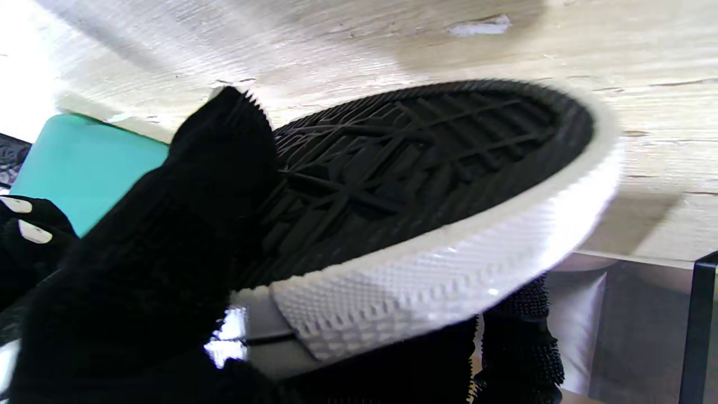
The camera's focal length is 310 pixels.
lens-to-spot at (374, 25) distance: 10 cm
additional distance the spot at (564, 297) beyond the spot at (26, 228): 22 cm
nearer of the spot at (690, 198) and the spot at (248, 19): the spot at (248, 19)
